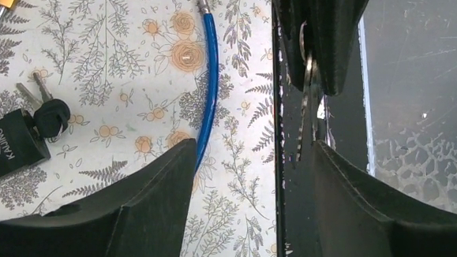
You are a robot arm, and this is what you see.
Should someone push the black padlock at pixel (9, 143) rightward, as the camera sees it, to bring it within the gripper's reach?
Answer:
Yes
From the wrist camera's view, which side of the black padlock faces toward the gripper: left or right?
Answer:
Right
